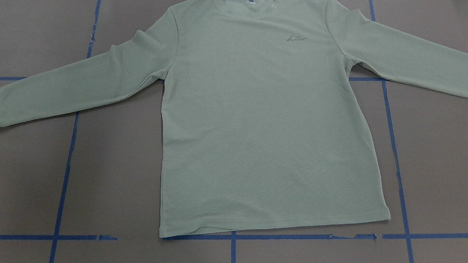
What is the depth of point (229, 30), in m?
0.951
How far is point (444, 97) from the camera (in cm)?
89.0
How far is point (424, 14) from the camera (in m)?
0.982
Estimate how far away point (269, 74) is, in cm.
90.2
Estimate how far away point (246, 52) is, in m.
0.929
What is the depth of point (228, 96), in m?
0.880
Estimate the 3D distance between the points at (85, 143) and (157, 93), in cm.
21.4
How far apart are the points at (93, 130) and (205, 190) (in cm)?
32.6
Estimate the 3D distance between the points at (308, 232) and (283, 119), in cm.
28.0
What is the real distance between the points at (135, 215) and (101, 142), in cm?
20.5
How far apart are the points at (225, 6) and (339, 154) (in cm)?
52.9
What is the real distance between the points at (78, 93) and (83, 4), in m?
0.290
